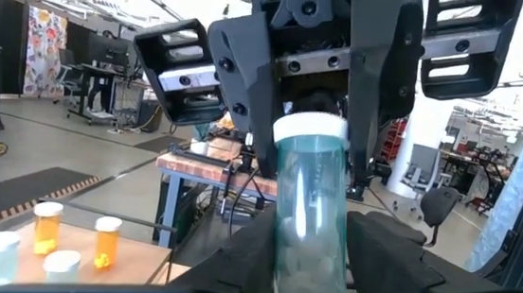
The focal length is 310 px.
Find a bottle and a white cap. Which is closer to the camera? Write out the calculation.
Bottle: at (310, 132), depth ≈ 11.0 cm
White cap: at (108, 223), depth ≈ 37.1 cm
Compare the depths: 11.0 < 37.1
Closer: bottle
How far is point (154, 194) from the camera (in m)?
3.202
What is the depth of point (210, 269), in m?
0.064
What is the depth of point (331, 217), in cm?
10.5
